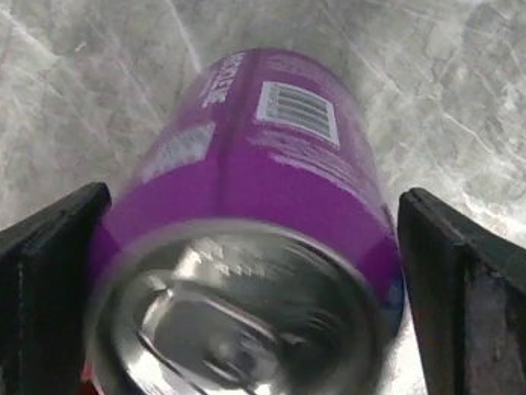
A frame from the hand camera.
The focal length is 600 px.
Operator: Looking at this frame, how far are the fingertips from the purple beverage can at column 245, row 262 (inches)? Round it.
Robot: The purple beverage can at column 245, row 262 sits 2 inches from the gripper's fingertips.
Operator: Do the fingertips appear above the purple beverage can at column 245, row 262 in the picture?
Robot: Yes.
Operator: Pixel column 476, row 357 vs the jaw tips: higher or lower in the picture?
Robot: In the picture, pixel column 476, row 357 appears lower than the jaw tips.
